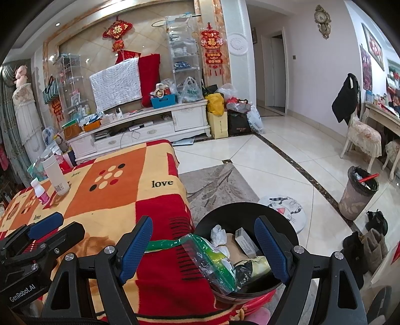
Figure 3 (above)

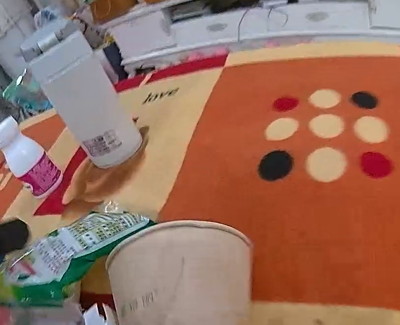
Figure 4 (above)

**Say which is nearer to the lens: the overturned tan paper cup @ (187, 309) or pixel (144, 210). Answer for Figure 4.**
The overturned tan paper cup @ (187, 309)

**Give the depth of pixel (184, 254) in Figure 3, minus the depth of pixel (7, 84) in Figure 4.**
-188.7 cm

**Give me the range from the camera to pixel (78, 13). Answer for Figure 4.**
~192.7 cm

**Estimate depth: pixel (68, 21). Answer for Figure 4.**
~25.1 cm

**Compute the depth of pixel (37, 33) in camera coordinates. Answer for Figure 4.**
~25.0 cm

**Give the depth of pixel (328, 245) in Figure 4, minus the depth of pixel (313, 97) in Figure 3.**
-174.2 cm

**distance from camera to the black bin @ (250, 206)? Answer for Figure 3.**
~33.0 cm

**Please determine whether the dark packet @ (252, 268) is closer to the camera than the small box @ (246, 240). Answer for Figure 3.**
Yes

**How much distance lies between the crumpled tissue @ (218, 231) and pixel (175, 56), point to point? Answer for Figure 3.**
~193.7 cm

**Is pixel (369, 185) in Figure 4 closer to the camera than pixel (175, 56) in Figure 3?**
Yes

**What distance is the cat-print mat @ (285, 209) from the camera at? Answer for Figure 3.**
~67.3 cm

